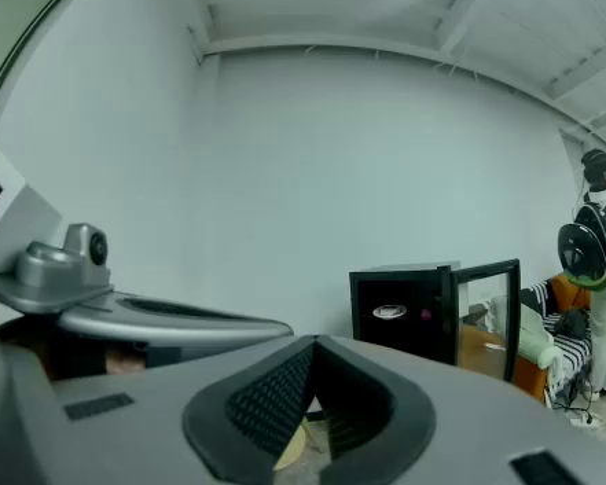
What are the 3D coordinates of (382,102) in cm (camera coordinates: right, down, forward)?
(58.0, -105.1, 130.1)

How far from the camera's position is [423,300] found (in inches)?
25.87

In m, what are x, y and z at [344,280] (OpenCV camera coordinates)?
(0.247, 0.234, 1.224)

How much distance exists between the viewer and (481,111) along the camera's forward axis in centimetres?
132.2

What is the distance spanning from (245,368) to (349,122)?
60.28 inches

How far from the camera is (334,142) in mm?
1273

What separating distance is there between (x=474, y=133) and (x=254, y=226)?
1.922 meters

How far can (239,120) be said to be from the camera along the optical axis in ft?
4.189

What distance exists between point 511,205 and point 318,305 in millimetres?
1820

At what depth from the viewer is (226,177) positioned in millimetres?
1252

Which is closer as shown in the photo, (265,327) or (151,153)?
(265,327)

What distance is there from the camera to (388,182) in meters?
1.261

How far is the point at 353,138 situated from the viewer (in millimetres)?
1278

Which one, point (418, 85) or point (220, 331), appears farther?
point (418, 85)

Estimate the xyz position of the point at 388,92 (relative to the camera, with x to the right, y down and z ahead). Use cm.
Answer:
(63.9, -116.1, 130.8)

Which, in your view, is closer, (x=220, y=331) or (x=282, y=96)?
(x=220, y=331)

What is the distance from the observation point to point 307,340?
0.105m

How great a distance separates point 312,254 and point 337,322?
43.9cm

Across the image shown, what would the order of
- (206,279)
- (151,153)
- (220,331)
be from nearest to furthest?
1. (220,331)
2. (151,153)
3. (206,279)

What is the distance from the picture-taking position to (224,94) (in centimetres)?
128.8

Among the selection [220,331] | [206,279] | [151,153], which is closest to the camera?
[220,331]

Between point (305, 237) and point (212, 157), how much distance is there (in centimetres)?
80.5

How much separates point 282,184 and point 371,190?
1.858 feet
